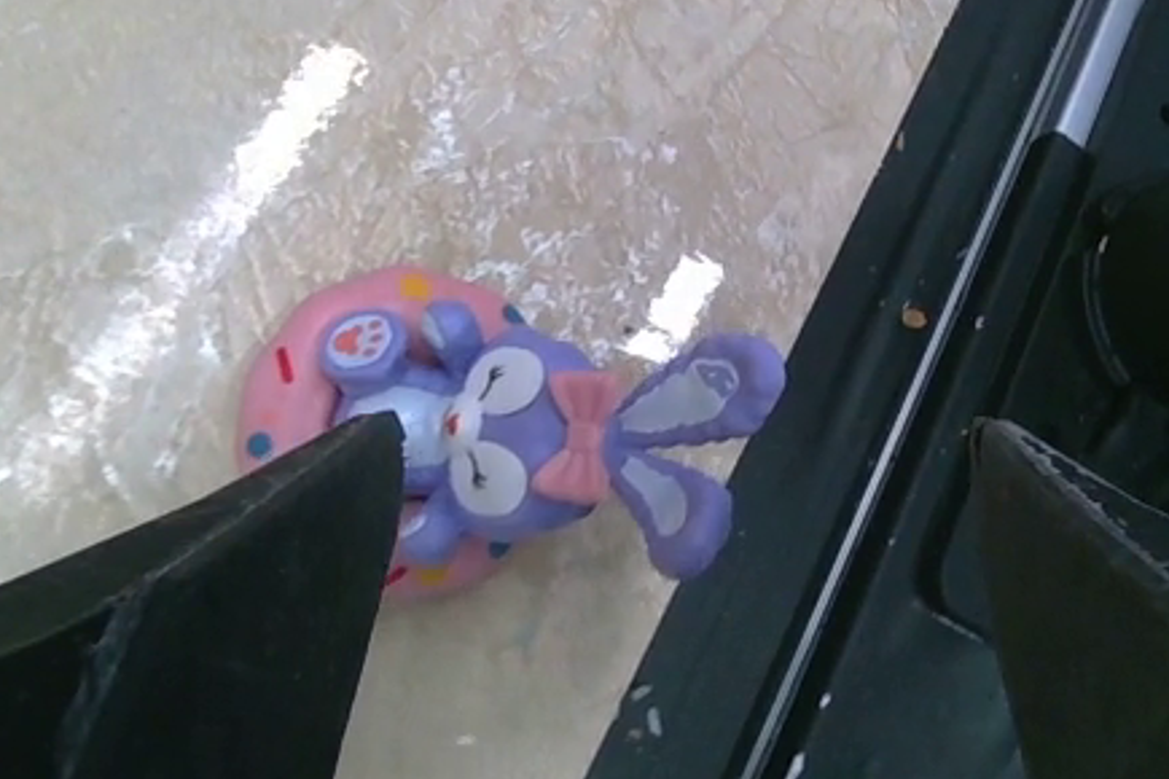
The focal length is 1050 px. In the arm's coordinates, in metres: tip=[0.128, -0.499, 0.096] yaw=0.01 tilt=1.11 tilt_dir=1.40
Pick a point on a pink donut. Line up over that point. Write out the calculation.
Pink donut: pixel (288, 398)
Where the gripper would land: (634, 455)
Offset right in the image ≈ -0.054 m
Offset up in the image ≈ 0.011 m
Image right, in the arm's axes = (cos(yaw), sin(yaw)) = (cos(0.01), sin(0.01)) = (1.000, 0.010)
Image up, in the arm's axes = (-sin(yaw), cos(yaw)) = (-0.010, 1.000)
Move = offset right * image right + offset up * image up = -0.054 * (1.000, 0.010) + 0.011 * (-0.010, 1.000) = (-0.054, 0.010) m
New position = tip + move = (0.128, -0.499) + (-0.054, 0.010) = (0.074, -0.489) m
Distance to move = sqrt((-0.054)^2 + 0.010^2) = 0.055 m
Lined up before the move (within 0.02 m)? 0.055 >= 0.02, so no
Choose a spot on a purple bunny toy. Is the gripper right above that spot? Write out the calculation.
Purple bunny toy: pixel (522, 436)
Where the gripper would land: (634, 455)
Offset right in the image ≈ -0.017 m
Offset up in the image ≈ 0.003 m
Image right, in the arm's axes = (cos(yaw), sin(yaw)) = (cos(0.01), sin(0.01)) = (1.000, 0.010)
Image up, in the arm's axes = (-sin(yaw), cos(yaw)) = (-0.010, 1.000)
Move = offset right * image right + offset up * image up = -0.017 * (1.000, 0.010) + 0.003 * (-0.010, 1.000) = (-0.017, 0.003) m
New position = tip + move = (0.128, -0.499) + (-0.017, 0.003) = (0.111, -0.496) m
Distance to move = sqrt((-0.017)^2 + 0.003^2) = 0.017 m
Lined up (within 0.02 m)? 0.017 < 0.02, so yes
